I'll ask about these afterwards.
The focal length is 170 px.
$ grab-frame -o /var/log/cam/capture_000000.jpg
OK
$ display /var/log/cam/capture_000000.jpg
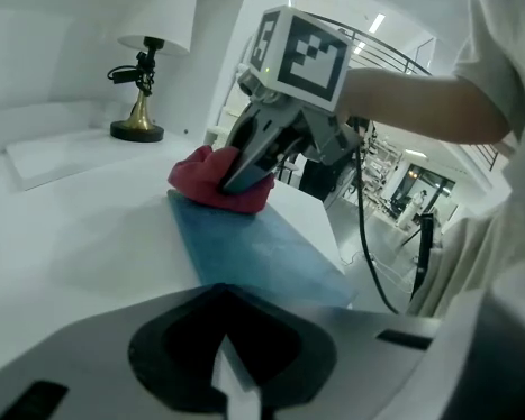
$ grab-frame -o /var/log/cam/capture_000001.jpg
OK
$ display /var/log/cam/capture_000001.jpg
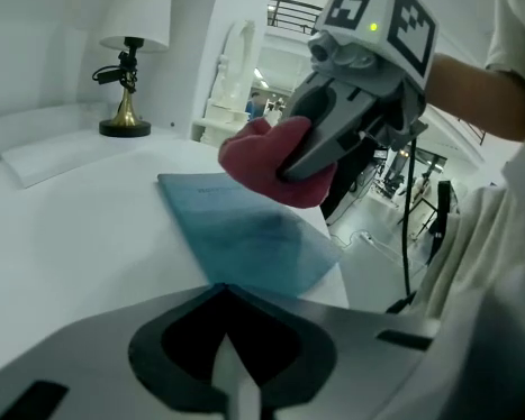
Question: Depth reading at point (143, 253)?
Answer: 11.0 cm

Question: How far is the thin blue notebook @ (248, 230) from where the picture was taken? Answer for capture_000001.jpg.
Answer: 17.3 cm

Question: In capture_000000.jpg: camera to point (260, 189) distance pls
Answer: 20.6 cm

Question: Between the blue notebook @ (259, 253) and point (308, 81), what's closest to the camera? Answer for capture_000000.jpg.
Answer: point (308, 81)

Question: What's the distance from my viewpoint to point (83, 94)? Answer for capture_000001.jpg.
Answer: 21.6 cm

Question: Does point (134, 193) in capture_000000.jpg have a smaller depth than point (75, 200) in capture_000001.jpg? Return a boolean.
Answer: false

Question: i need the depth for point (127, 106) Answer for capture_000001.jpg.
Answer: 26.8 cm

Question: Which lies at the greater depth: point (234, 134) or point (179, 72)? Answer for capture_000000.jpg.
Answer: point (179, 72)

